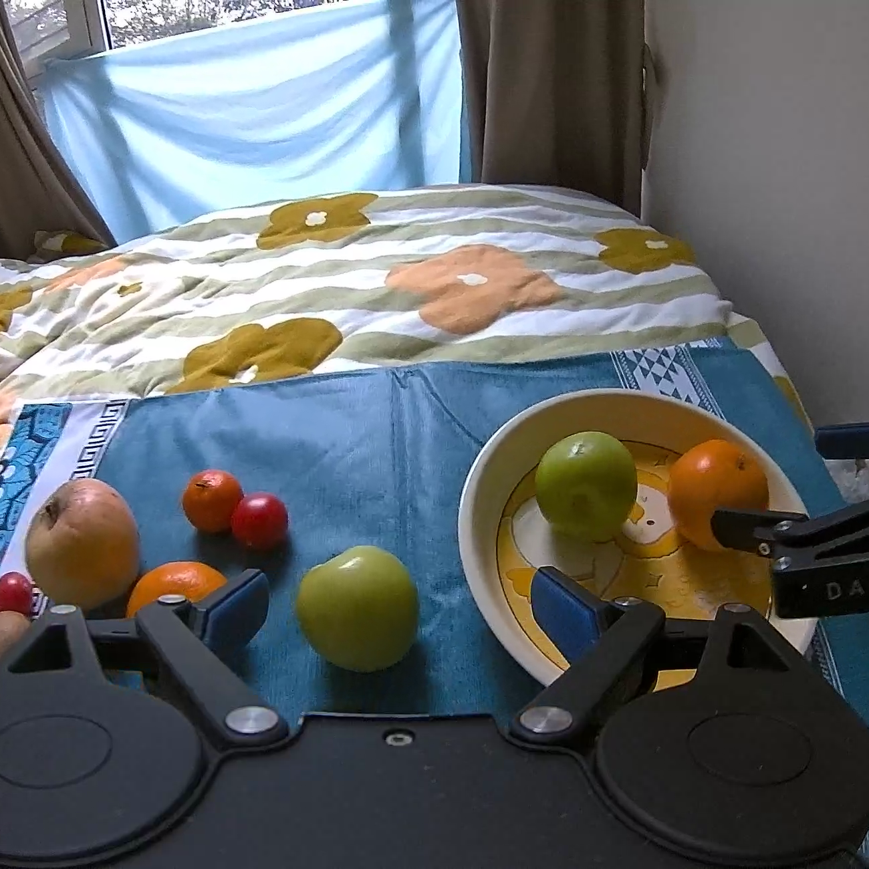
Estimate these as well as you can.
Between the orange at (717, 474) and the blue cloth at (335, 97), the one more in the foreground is the orange.
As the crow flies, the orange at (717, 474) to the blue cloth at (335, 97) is 58 inches.
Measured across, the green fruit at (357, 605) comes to 2 inches.
